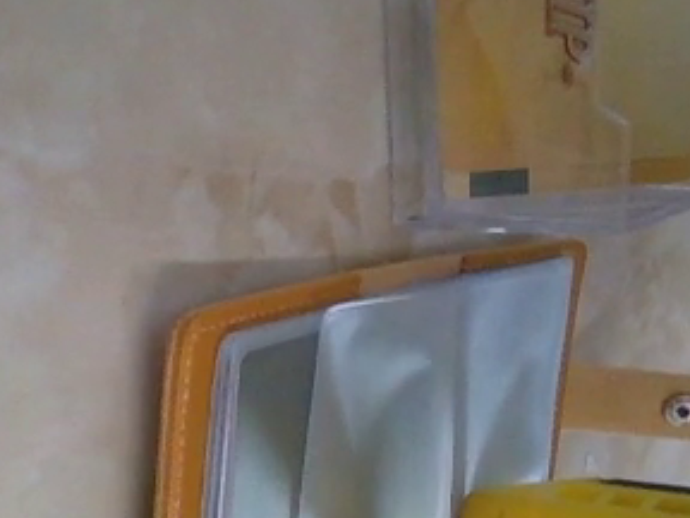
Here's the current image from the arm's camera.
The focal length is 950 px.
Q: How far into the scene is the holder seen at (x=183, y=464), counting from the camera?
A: About 16.7 cm
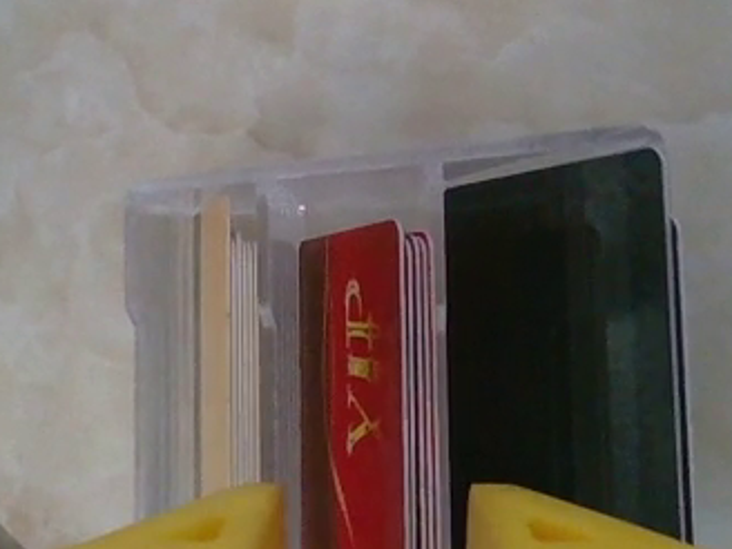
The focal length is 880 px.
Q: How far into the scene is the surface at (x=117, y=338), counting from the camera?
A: About 22.3 cm
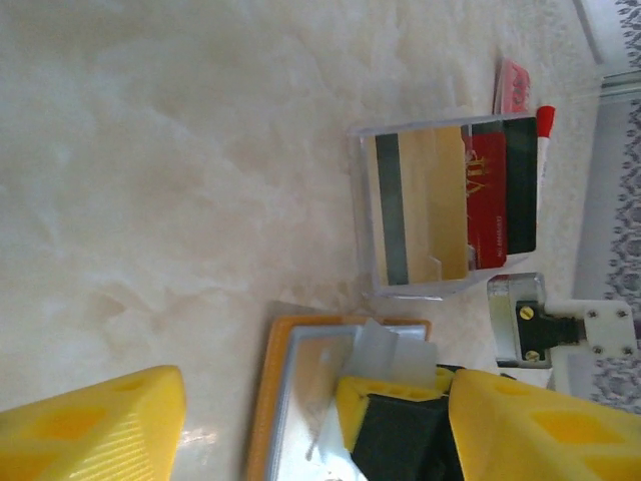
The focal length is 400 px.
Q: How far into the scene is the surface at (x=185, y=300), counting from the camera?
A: About 16.7 cm
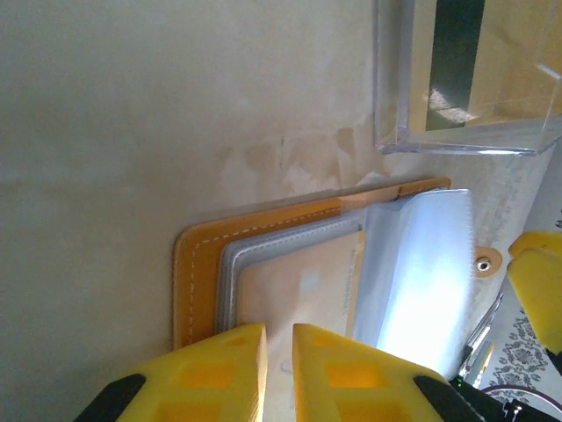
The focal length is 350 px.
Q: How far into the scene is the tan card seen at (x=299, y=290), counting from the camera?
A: About 10.1 cm
